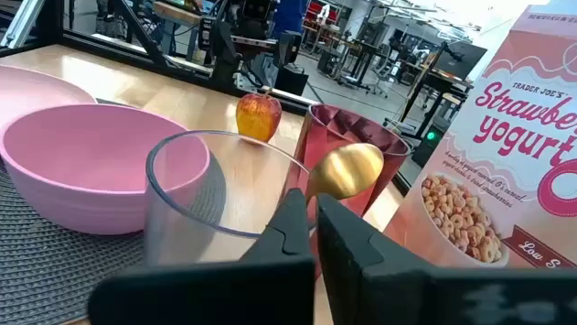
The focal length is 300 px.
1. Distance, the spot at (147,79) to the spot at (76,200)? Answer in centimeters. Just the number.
51.1
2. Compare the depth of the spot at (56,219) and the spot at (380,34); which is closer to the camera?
spot at (56,219)
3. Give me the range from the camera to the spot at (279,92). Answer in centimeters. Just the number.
82.3
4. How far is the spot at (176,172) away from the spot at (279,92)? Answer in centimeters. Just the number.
71.4
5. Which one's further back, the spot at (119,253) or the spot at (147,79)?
spot at (147,79)
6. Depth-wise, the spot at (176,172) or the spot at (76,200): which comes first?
spot at (176,172)
